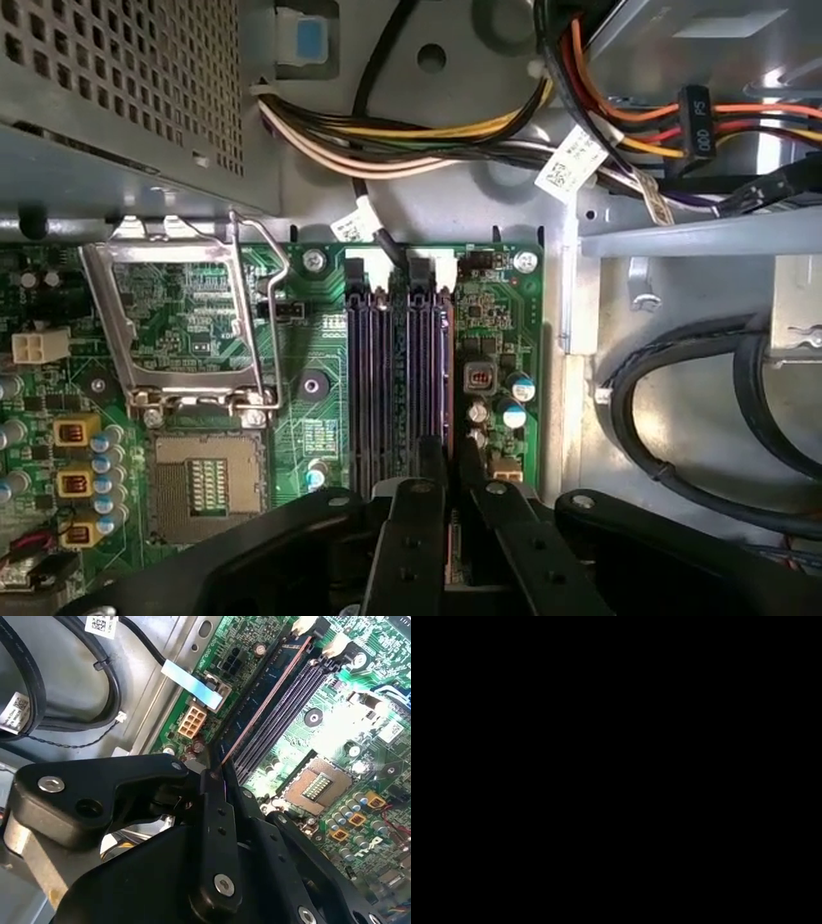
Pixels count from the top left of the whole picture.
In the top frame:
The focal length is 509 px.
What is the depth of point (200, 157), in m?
0.112
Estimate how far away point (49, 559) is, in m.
0.180
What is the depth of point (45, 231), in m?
0.177
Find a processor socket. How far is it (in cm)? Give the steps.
Pixel: (207, 476)
Opposite edges: (148, 490), (262, 486)
Size in the image = sqrt((262 - 148)**2 + (490 - 486)**2) = 114 px
Actual size ~ 4.0 cm
Depth = focal length * actual size / size in the image = 509 * 4.0 / 114 = 17.9 cm
